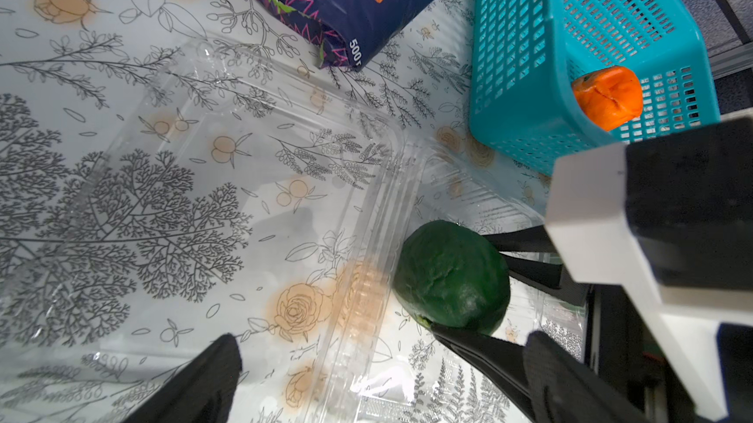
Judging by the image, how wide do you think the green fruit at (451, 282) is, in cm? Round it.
7cm
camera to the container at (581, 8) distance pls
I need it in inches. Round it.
14in
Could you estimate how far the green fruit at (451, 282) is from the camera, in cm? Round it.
16cm
